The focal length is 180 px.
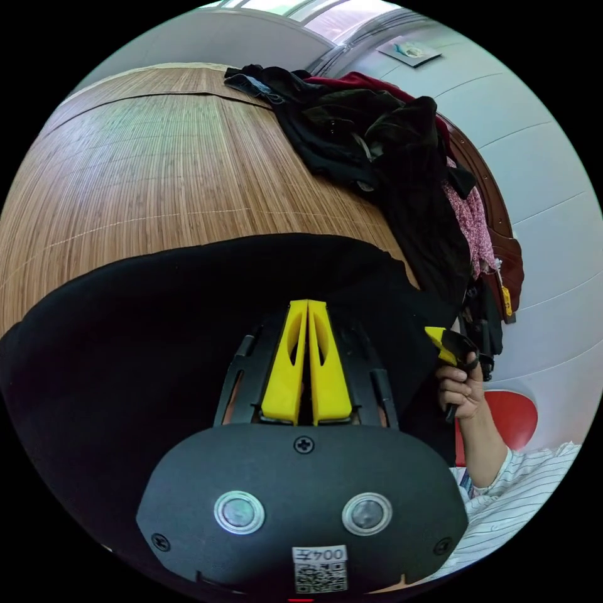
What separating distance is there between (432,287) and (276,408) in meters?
0.516

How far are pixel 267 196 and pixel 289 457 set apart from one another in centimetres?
25.3

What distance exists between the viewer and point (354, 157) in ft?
1.090

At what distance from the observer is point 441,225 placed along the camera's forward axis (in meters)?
0.399

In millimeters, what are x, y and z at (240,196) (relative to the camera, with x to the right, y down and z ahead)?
(-76, -128, 175)

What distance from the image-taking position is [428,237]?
41.6 centimetres

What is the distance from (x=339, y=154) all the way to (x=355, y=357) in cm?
44.6

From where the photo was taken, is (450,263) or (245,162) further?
(450,263)

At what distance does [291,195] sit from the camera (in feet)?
0.743

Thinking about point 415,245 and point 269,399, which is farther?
point 415,245

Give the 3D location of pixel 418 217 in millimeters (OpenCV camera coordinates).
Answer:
(312, -251, 400)

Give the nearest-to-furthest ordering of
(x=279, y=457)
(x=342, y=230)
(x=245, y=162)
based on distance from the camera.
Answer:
(x=279, y=457)
(x=245, y=162)
(x=342, y=230)

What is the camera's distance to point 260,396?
6.5cm

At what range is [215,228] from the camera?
0.491 feet

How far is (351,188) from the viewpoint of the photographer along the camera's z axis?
0.354m

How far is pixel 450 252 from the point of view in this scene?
415mm

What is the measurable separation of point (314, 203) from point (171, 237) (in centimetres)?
21.1

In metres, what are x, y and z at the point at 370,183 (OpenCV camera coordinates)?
(0.157, -0.303, 0.355)

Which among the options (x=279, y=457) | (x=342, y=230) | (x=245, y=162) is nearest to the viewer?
(x=279, y=457)

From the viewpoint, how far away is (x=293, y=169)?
9.81 inches

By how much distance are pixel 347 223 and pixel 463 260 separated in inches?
17.29

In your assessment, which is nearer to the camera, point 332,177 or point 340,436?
point 340,436

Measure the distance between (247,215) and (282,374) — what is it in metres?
0.174
